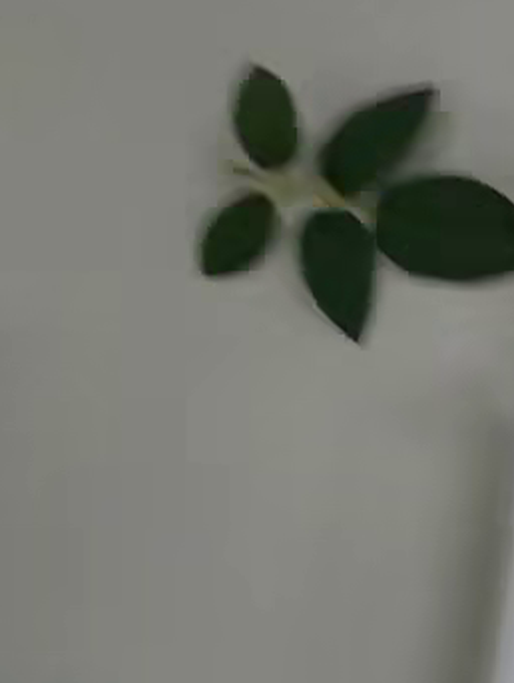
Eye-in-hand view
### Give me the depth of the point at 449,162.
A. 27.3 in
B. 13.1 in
B.

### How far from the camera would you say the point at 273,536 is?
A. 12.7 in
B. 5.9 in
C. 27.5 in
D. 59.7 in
A.

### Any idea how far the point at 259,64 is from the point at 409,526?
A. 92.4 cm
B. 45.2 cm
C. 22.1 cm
C.

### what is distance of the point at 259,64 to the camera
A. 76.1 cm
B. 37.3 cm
B.

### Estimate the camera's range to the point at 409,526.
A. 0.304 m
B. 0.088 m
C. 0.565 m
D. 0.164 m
A.

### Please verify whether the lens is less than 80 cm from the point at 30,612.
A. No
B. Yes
B.

